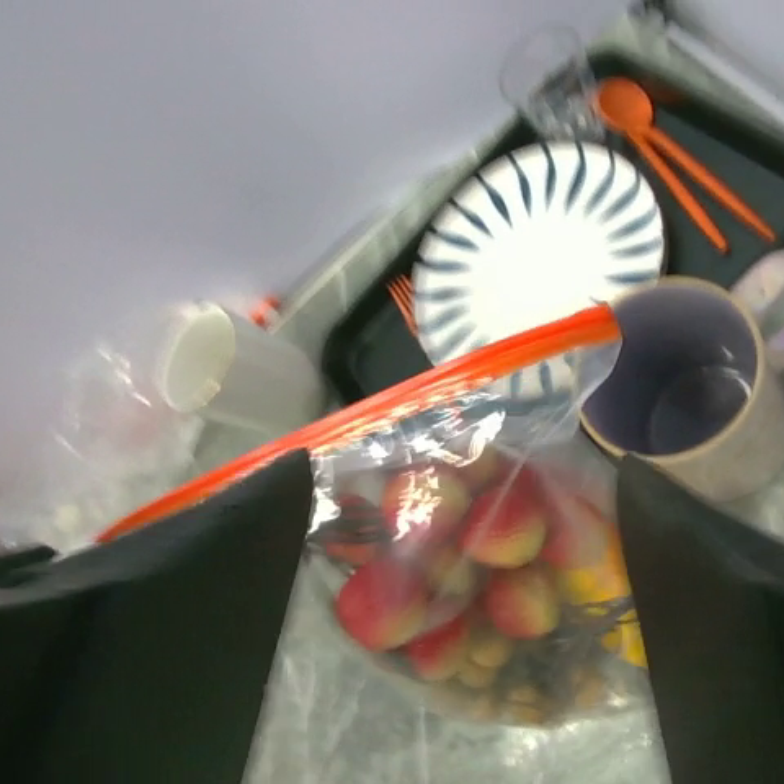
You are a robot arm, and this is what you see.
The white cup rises 11.3 cm from the countertop.
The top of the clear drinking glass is 3.6 cm above the countertop.
